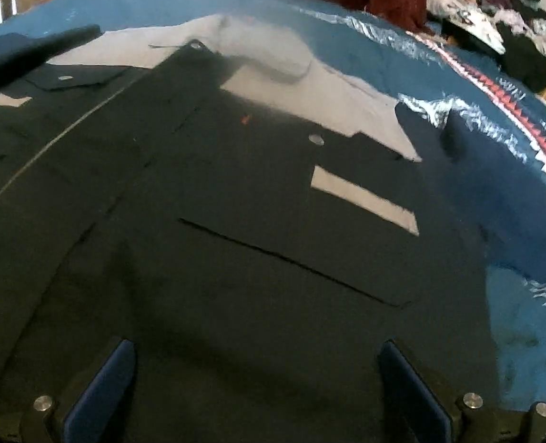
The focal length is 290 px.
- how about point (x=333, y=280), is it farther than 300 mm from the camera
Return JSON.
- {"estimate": false}
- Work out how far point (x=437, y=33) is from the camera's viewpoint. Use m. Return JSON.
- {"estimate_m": 1.02}
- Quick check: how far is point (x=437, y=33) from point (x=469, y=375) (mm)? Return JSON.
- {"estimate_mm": 1507}
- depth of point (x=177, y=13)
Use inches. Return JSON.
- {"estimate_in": 14}
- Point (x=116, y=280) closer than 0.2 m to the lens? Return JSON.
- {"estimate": true}
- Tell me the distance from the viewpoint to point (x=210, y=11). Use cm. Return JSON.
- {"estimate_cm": 38}
